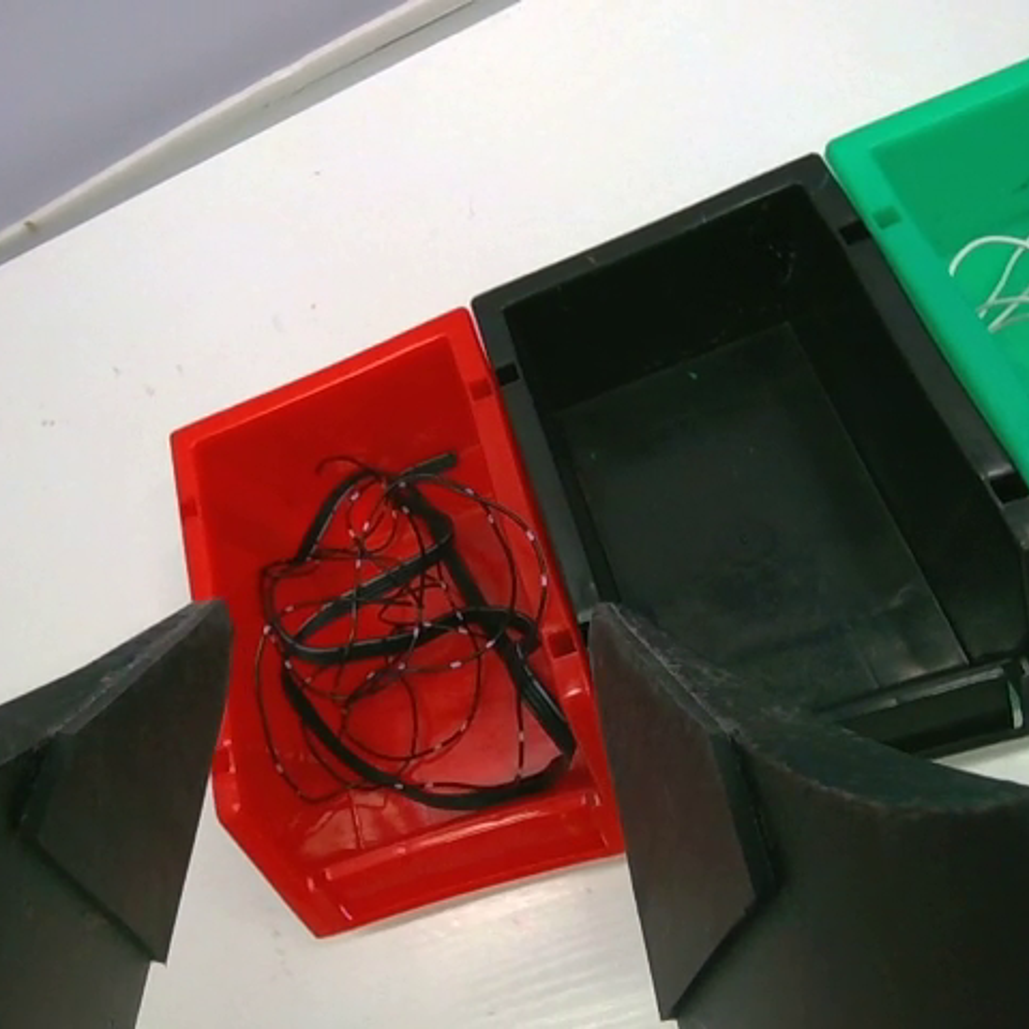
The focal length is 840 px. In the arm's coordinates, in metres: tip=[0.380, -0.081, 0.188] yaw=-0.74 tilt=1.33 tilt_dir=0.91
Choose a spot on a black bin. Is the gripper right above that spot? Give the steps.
Black bin: at (766, 466)
Spot straight below the gripper: (549, 729)
Offset right in the image ≈ 0.075 m
Offset up in the image ≈ 0.097 m
Image right, in the arm's axes = (cos(yaw), sin(yaw)) = (cos(-0.74), sin(-0.74)) = (0.738, -0.674)
Image up, in the arm's axes = (-sin(yaw), cos(yaw)) = (0.674, 0.738)
Move = offset right × image right + offset up × image up = 0.075 × (0.738, -0.674) + 0.097 × (0.674, 0.738) = (0.121, 0.021) m
Target = tip + move = (0.380, -0.081) + (0.121, 0.021) = (0.501, -0.060) m
Distance to move = √(0.121² + 0.021²) = 0.123 m
Lined up (within 0.02 m)? 0.123 ≥ 0.02, so no
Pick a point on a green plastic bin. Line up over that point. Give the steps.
Green plastic bin: at (976, 161)
Spot straight below the gripper: (549, 729)
Offset right in the image ≈ 0.150 m
Offset up in the image ≈ 0.164 m
Image right, in the arm's axes = (cos(yaw), sin(yaw)) = (cos(-0.74), sin(-0.74)) = (0.738, -0.674)
Image up, in the arm's axes = (-sin(yaw), cos(yaw)) = (0.674, 0.738)
Move = offset right × image right + offset up × image up = 0.150 × (0.738, -0.674) + 0.164 × (0.674, 0.738) = (0.221, 0.020) m
Target = tip + move = (0.380, -0.081) + (0.221, 0.020) = (0.601, -0.061) m
Distance to move = √(0.221² + 0.020²) = 0.222 m
Lined up to begin with (within 0.02 m)? 0.222 ≥ 0.02, so no
